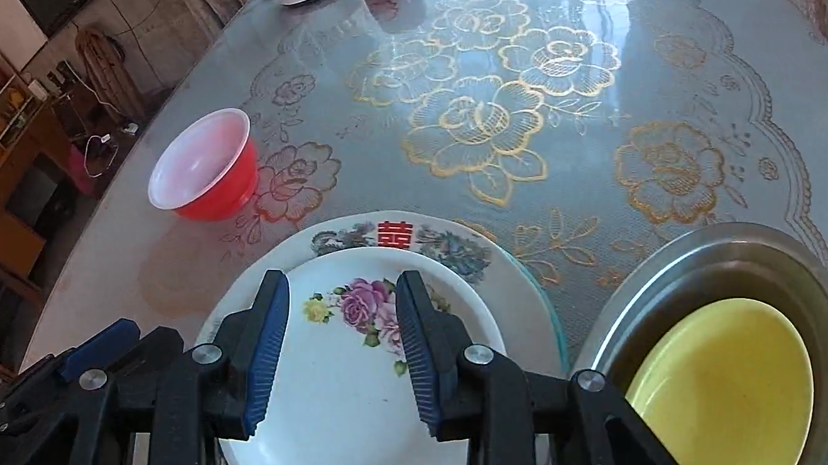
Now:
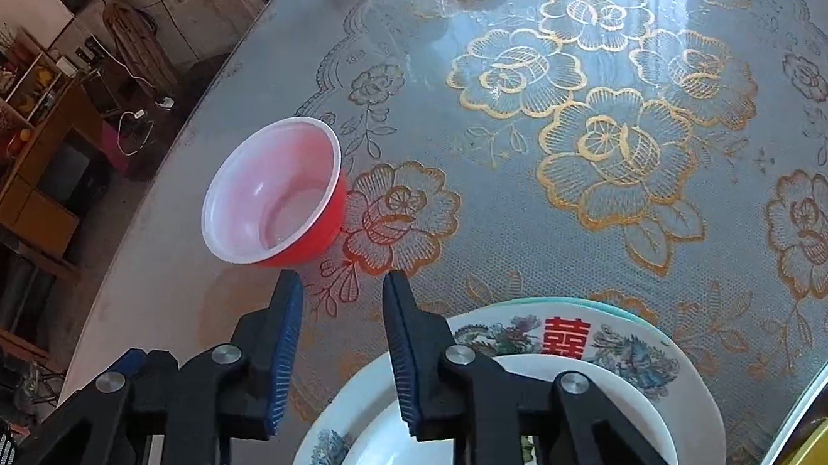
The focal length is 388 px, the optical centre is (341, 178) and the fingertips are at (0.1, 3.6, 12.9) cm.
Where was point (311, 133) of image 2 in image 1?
[234, 120]
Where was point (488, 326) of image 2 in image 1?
[336, 231]
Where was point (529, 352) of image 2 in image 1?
[367, 250]
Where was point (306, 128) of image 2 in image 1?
[231, 117]
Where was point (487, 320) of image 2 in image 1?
[335, 228]
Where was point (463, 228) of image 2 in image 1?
[341, 183]
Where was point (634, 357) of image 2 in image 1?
[451, 248]
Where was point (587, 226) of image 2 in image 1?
[437, 175]
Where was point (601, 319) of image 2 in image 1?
[421, 220]
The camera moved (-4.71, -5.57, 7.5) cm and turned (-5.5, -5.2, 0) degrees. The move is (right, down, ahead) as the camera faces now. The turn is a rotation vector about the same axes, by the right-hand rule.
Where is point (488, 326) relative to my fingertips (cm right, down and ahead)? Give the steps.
In image 1: (336, 231)
Lens distortion: too large to triangulate
Estimated depth ~ 15.3 cm
Right of the camera ~ 6.5 cm
Down from the camera ~ 6.5 cm
From the fingertips = (right, down, depth) - fingertips = (6.5, 6.5, 15.3) - (0.1, 3.6, 12.9) = (6.4, 2.9, 2.4) cm
Between the fingers? no
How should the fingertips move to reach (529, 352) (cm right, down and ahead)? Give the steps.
In image 1: (367, 250)
Lens distortion: too large to triangulate
Estimated depth ~ 14.1 cm
Right of the camera ~ 8.1 cm
Down from the camera ~ 7.6 cm
From the fingertips = (right, down, depth) - fingertips = (8.1, 7.6, 14.1) - (0.1, 3.6, 12.9) = (8.0, 4.0, 1.2) cm
Between the fingers? no
